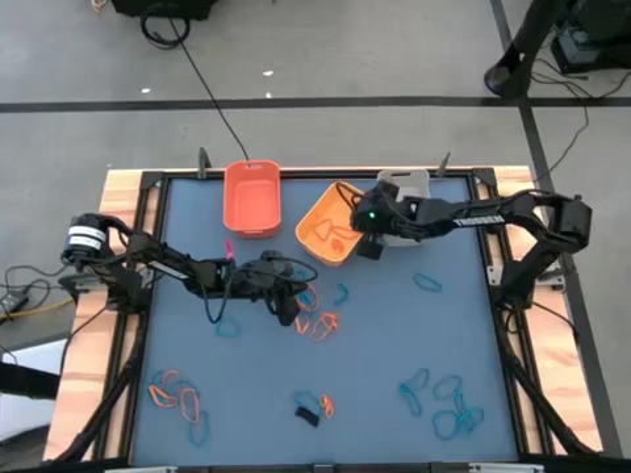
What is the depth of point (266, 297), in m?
0.94
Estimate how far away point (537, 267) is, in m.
0.82
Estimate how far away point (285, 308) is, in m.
0.90
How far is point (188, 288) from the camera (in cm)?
84.0
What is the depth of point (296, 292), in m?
0.99
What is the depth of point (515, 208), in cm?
70.1
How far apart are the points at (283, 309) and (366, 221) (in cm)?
26.7
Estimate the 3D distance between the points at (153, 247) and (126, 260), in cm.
4.8
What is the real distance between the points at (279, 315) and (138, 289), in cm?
31.9
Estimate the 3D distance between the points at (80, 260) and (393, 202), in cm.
57.4
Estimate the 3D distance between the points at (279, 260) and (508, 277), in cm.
49.6
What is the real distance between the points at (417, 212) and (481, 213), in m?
0.13
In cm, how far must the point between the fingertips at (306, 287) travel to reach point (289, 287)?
7.4
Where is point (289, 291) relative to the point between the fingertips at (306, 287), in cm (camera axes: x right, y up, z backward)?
-3.7, 0.0, 7.2
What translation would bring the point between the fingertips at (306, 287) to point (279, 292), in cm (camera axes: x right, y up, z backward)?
-6.1, -0.3, 7.6
